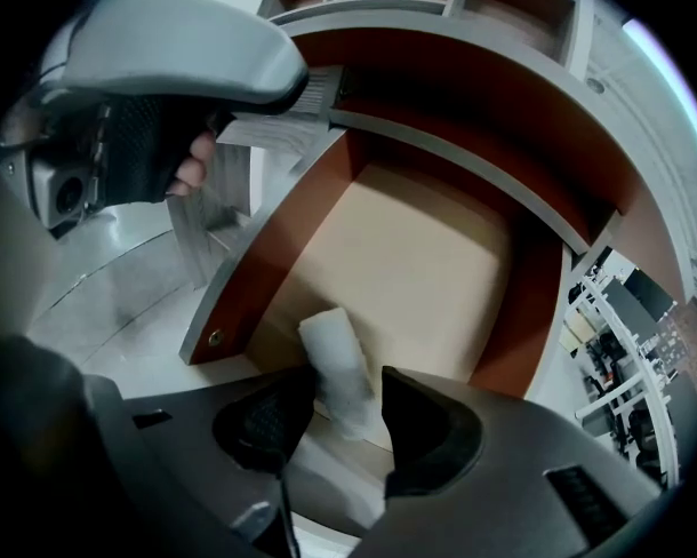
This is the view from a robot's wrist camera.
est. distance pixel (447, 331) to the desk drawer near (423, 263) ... 5.7 centimetres
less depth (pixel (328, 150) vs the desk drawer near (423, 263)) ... Pixel (328, 150)
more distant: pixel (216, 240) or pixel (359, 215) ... Pixel (216, 240)
